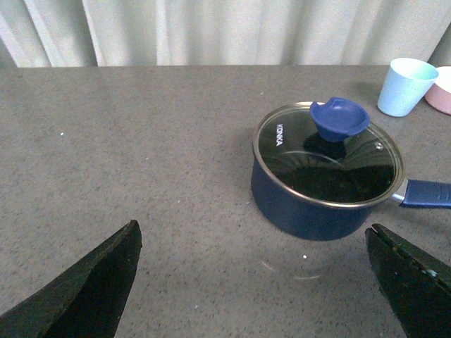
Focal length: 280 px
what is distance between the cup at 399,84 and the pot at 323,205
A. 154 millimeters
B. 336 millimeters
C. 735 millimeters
B
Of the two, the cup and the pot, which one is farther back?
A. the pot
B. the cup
B
